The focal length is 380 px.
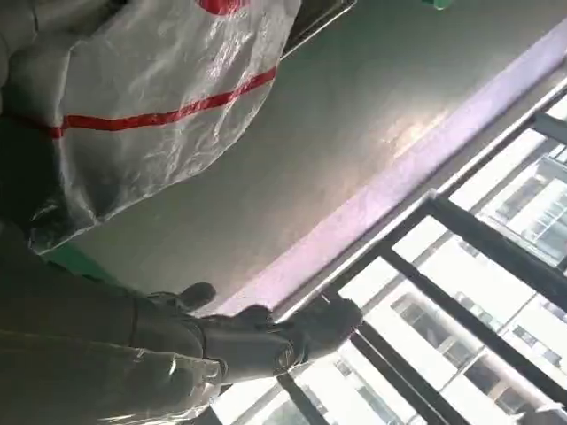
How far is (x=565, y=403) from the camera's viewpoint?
217.1 cm

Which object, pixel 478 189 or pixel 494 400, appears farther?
pixel 478 189

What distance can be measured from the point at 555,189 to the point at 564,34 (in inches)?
44.19

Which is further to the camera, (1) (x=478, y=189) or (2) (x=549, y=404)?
(1) (x=478, y=189)

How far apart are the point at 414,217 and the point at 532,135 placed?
4.299 feet

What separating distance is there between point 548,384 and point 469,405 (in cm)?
44.1

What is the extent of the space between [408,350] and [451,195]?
1.261m

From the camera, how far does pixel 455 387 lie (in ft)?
7.741

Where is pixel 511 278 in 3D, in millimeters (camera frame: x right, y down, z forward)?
(1511, 440, 2631)

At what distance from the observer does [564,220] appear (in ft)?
9.405

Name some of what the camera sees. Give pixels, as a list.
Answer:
- parcel (150, 88)

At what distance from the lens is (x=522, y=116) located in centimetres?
305.2

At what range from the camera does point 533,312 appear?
248.5cm

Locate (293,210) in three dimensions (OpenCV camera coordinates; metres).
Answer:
(0.016, -0.004, 0.667)

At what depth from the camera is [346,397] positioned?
2.499 m

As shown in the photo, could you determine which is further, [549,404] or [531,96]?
[531,96]

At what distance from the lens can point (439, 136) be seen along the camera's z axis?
8.593 feet

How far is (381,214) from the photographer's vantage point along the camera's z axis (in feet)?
9.340
